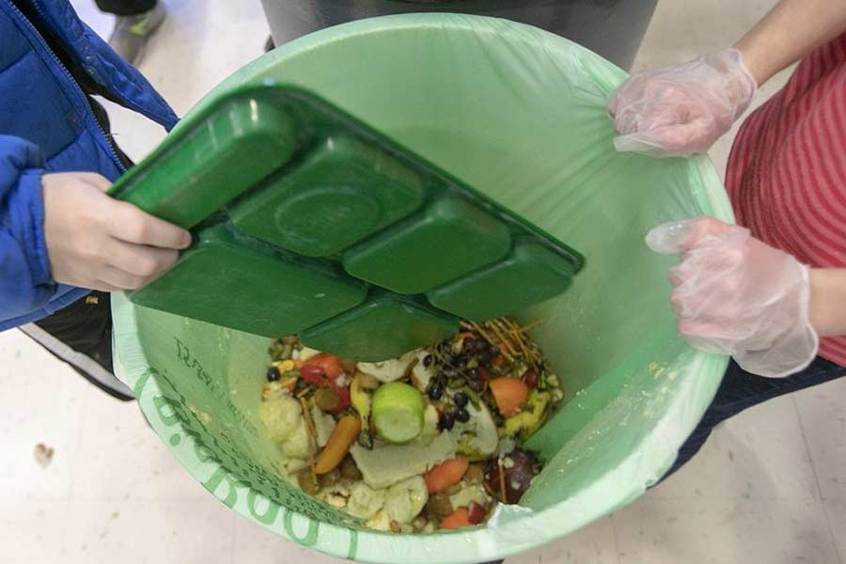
Query: the clear plastic glove at (739, 296) how wide
Result: 9.2 centimeters
Query: How far away from the viewer does the clear plastic glove at (739, 296) sit?
Result: 66.6 centimeters
Query: What's the distance to the green lunch tray from the camera position?
Result: 63.6 centimeters
